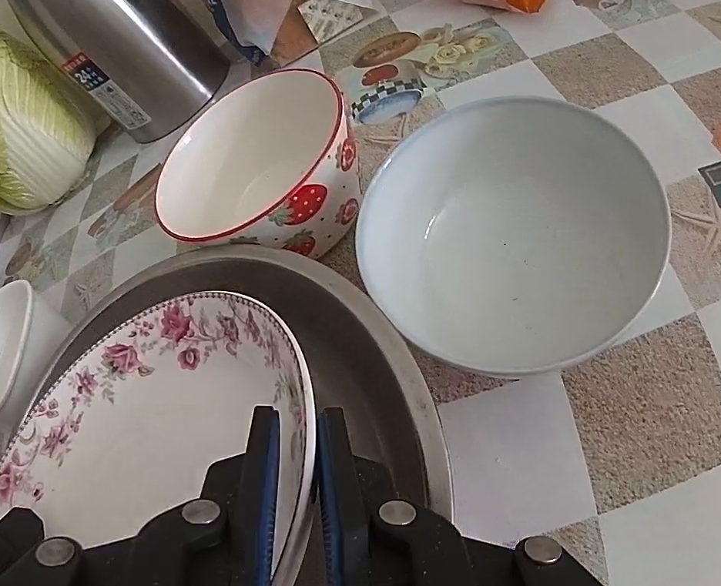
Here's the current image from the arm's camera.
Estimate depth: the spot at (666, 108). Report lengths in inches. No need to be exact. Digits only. 8
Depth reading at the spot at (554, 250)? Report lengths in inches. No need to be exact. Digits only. 7
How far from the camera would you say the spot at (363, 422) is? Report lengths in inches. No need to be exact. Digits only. 6
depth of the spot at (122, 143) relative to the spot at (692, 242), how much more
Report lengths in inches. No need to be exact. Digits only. 11
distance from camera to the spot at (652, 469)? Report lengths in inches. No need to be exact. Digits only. 6
